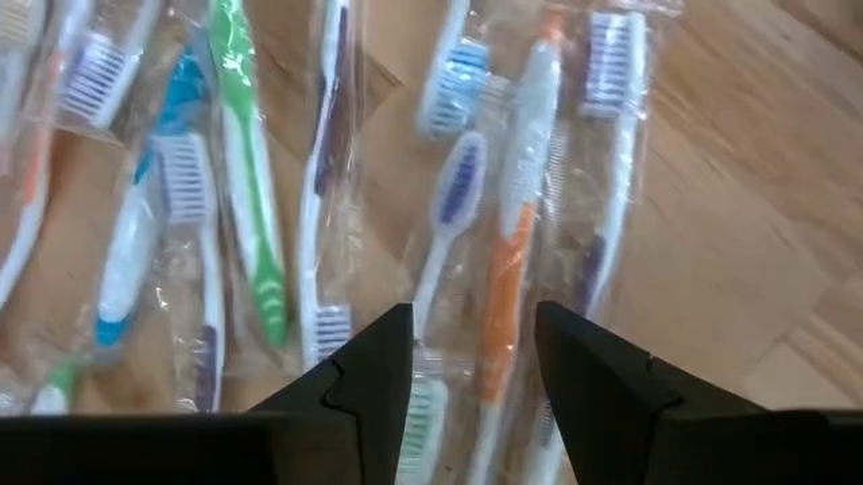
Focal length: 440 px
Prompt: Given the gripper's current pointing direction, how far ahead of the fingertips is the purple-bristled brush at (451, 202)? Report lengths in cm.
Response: About 3.2 cm

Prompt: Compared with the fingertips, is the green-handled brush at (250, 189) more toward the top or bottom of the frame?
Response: Top

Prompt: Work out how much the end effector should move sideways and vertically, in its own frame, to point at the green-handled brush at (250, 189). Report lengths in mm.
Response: 72 mm left, 22 mm up

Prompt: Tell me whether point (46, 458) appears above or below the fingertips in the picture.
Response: Below

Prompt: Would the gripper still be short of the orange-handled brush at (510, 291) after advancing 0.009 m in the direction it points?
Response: Yes

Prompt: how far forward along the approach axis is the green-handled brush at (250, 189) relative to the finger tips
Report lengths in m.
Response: About 0.041 m

